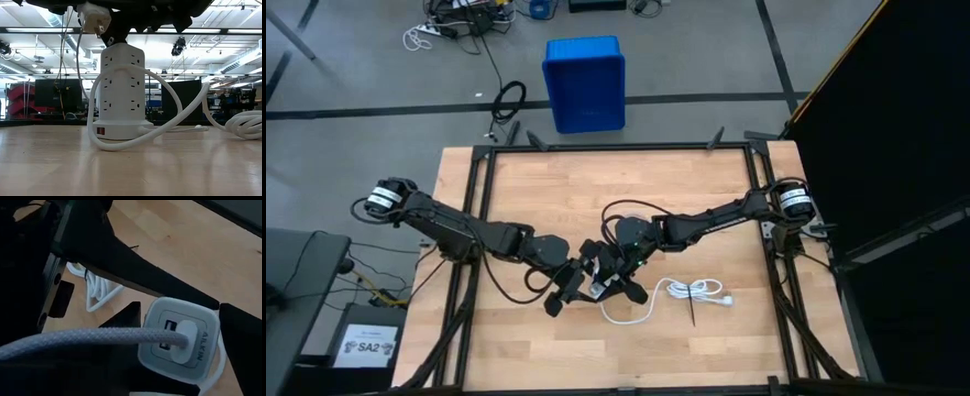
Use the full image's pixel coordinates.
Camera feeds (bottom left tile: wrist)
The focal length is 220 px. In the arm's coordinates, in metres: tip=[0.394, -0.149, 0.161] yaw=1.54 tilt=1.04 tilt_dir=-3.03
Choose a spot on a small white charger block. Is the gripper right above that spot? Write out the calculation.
Small white charger block: at (186, 310)
Spot straight below the gripper: (204, 384)
Error right in the picture ≈ 0.005 m (measured in the arm's xy plane; from this camera angle, the point appears left of the landing spot)
Error up in the picture ≈ -0.010 m (measured in the arm's xy plane; from this camera angle, the point appears above the landing spot)
Picture right, in the arm's axes = (cos(yaw), sin(yaw)) = (cos(1.54), sin(1.54)) = (0.031, 1.000)
Picture up, in the arm's axes = (-sin(yaw), cos(yaw)) = (-1.000, 0.031)
Move = error right × picture right + error up × picture up = 0.005 × (0.031, 1.000) + (-0.010) × (-1.000, 0.031) = (0.010, 0.005) m
Goal = tip + move = (0.394, -0.149) + (0.010, 0.005) = (0.404, -0.144) m
Length of the move = √(0.010² + 0.005²) = 0.011 m
Lined up (within 0.02 m)? 0.011 < 0.02, so yes
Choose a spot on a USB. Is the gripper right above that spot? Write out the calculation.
USB: at (81, 340)
Spot straight below the gripper: (204, 384)
Error right in the picture ≈ -0.021 m
Error up in the picture ≈ -0.030 m (measured in the arm's xy plane; from this camera angle, the point appears above the landing spot)
Picture right, in the arm's axes = (cos(yaw), sin(yaw)) = (cos(1.54), sin(1.54)) = (0.031, 1.000)
Picture up, in the arm's axes = (-sin(yaw), cos(yaw)) = (-1.000, 0.031)
Move = error right × picture right + error up × picture up = -0.021 × (0.031, 1.000) + (-0.030) × (-1.000, 0.031) = (0.029, -0.022) m
Goal = tip + move = (0.394, -0.149) + (0.029, -0.022) = (0.423, -0.171) m
Length of the move = √(0.029² + (-0.022)²) = 0.036 m
Lined up (within 0.02 m)? 0.036 ≥ 0.02, so no
